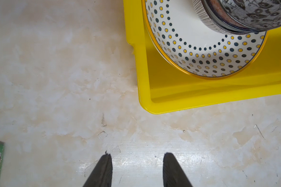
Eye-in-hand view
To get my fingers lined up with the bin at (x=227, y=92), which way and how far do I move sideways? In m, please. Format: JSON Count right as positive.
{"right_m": 0.112}
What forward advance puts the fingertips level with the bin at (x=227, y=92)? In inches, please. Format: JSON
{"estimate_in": 4.0}
